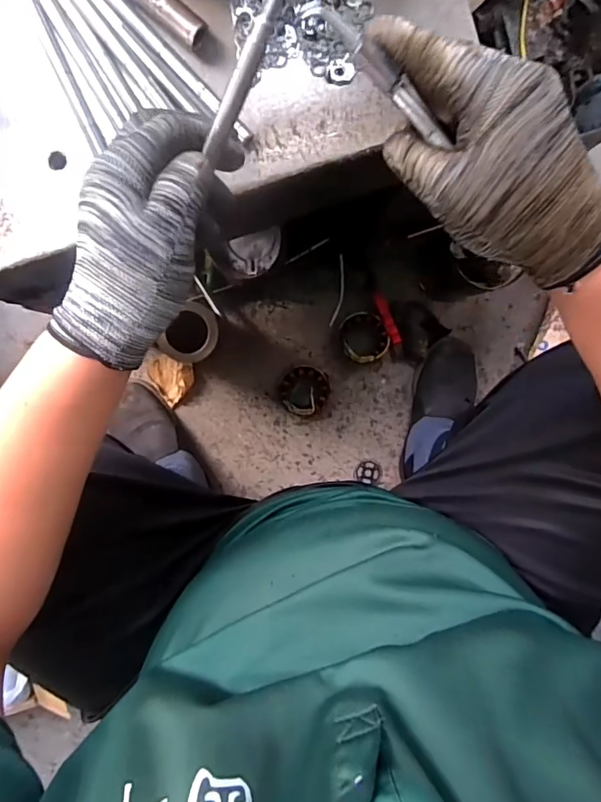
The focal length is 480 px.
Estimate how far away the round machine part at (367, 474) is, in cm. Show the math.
Edges: (353, 473), (382, 473)
Actual span ~ 5.2 cm
Span in the image = 382 - 353 = 29 px
Depth = focal length * actual span / span in the image = 480 * 5.2 / 29 = 86.1 cm
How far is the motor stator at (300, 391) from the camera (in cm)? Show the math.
Edges: (276, 391), (330, 391)
Actual span ~ 9.3 cm
Span in the image = 330 - 276 = 54 px
Depth = focal length * actual span / span in the image = 480 * 9.3 / 54 = 82.7 cm
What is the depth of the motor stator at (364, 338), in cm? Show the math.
Edges: (364, 311), (364, 364)
Actual span ~ 9.0 cm
Span in the image = 364 - 311 = 53 px
Depth = focal length * actual span / span in the image = 480 * 9.0 / 53 = 81.5 cm
